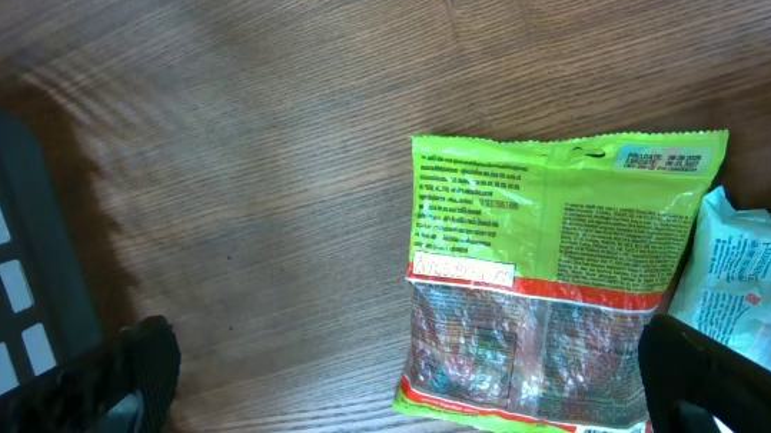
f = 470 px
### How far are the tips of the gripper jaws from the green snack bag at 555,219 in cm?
14.3 cm

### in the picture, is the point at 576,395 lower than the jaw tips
yes

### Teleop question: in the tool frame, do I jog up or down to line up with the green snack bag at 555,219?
down

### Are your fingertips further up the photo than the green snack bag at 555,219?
no

